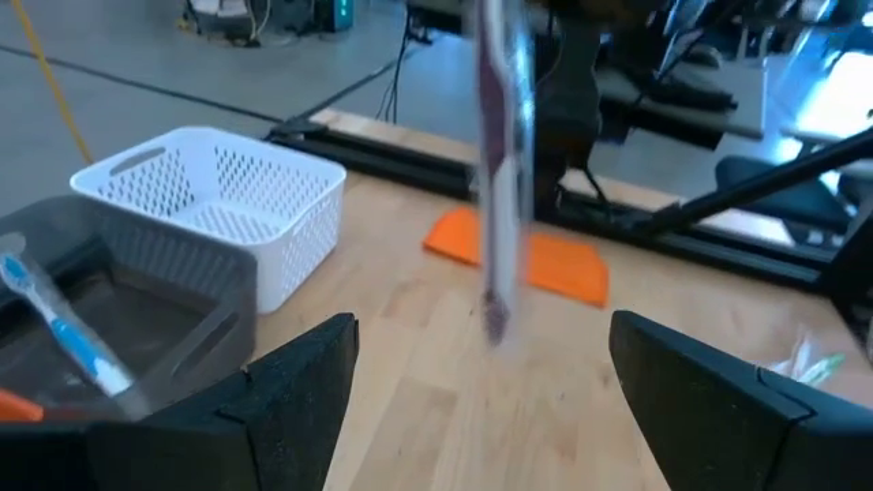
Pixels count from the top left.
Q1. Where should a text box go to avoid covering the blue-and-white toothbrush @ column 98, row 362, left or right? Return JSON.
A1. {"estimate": "right"}

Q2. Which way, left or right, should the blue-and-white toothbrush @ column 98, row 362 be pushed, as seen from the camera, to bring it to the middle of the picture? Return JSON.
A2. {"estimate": "right"}

